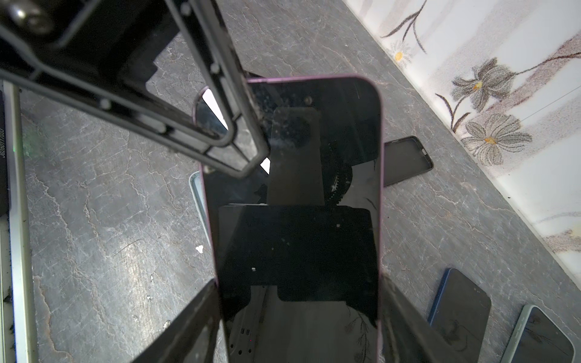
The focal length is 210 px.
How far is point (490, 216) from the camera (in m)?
0.384
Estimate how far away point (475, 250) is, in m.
0.349
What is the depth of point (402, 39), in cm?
52.3
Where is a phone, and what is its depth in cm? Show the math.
Position in the image: (461, 308)
Opposite edges: (432, 305), (486, 323)
Span in the image = √((486 − 432)² + (323 − 305)²) = 57 px
True span ≈ 8.2 cm
Distance from the camera = focal length × true span / span in the image = 210 × 8.2 / 57 = 30.2 cm
